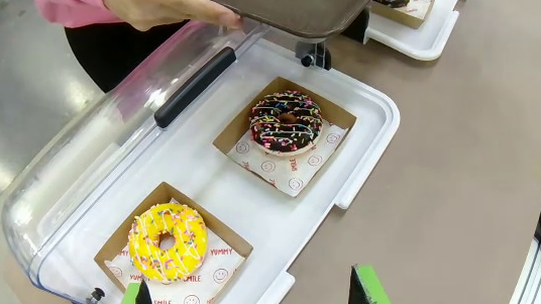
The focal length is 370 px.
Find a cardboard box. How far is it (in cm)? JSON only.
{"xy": [412, 15], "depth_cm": 54.3}
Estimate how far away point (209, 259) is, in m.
0.413
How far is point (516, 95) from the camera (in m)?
0.484
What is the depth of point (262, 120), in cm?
45.9
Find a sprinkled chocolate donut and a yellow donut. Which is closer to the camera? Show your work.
Sprinkled chocolate donut: pixel (286, 123), depth ≈ 45.3 cm
Yellow donut: pixel (178, 220), depth ≈ 40.8 cm
Compare the depths: 40.8 < 45.3
Closer: yellow donut
